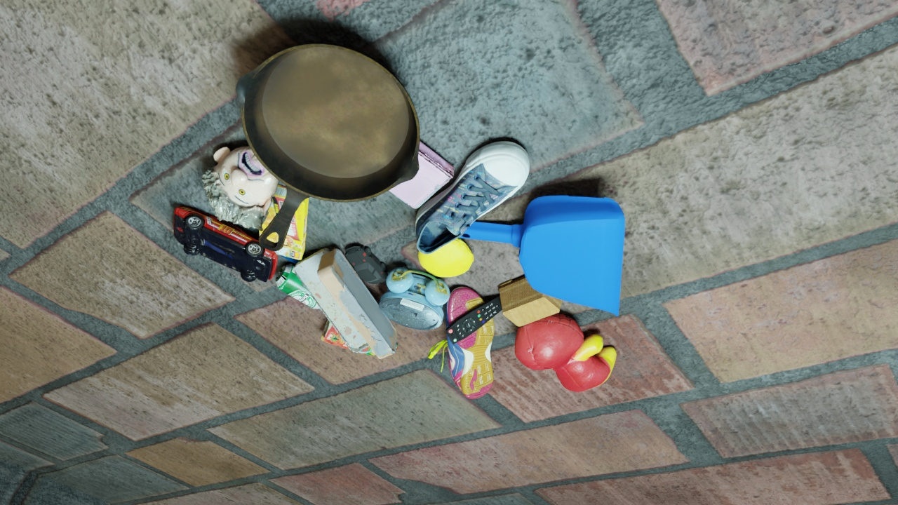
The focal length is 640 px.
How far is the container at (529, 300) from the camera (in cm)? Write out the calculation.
Edge pixels: (507, 318), (559, 299)
Physical size ≈ 9.5 cm
Size in pixels = √((559 − 507)² + (318 − 299)²) = 55 px
Distance from the camera = focal length × physical size / size in pixels = 640 × 9.5 / 55 = 110.5 cm
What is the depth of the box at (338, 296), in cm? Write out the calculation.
Edge pixels: (314, 253), (386, 357)
Physical size ≈ 22.4 cm
Size in pixels = √((386 − 314)² + (357 − 253)²) = 126 px
Distance from the camera = focal length × physical size / size in pixels = 640 × 22.4 / 126 = 113.8 cm
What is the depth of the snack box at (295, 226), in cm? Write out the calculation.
Edge pixels: (284, 185), (284, 257)
Physical size ≈ 11.9 cm
Size in pixels = 257 − 185 = 72 px
Distance from the camera = focal length × physical size / size in pixels = 640 × 11.9 / 72 = 105.8 cm
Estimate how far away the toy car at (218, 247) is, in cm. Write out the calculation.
Edge pixels: (173, 222), (276, 270)
Physical size ≈ 19.6 cm
Size in pixels = √((276 − 173)² + (270 − 222)²) = 114 px
Distance from the camera = focal length × physical size / size in pixels = 640 × 19.6 / 114 = 110.0 cm
